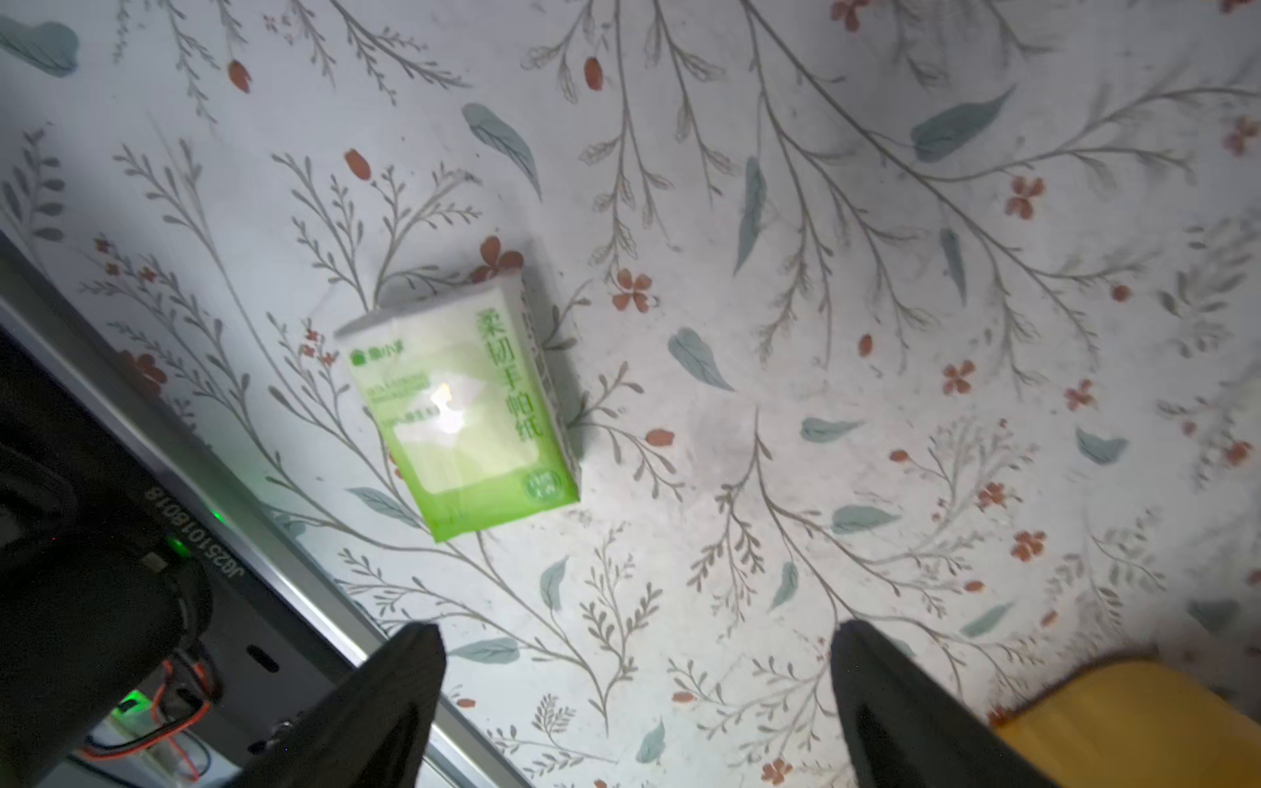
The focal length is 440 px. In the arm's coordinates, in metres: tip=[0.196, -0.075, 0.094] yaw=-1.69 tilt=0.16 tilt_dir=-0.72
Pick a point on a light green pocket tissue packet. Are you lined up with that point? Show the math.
Light green pocket tissue packet: at (448, 373)
Spot straight below the gripper: (610, 454)
Gap right in the picture ≈ -0.048 m
Gap up in the picture ≈ 0.042 m
Picture right, in the arm's axes = (cos(yaw), sin(yaw)) = (cos(-1.69), sin(-1.69)) = (-0.119, -0.993)
Picture up, in the arm's axes = (-sin(yaw), cos(yaw)) = (0.993, -0.119)
Move = gap right · picture right + gap up · picture up = -0.048 · (-0.119, -0.993) + 0.042 · (0.993, -0.119) = (0.047, 0.043) m
Goal = tip + move = (0.196, -0.075) + (0.047, 0.043) = (0.243, -0.032) m
Length of the move = √(0.047² + 0.043²) = 0.064 m
Lined up (within 0.02 m)? 0.064 ≥ 0.02, so no
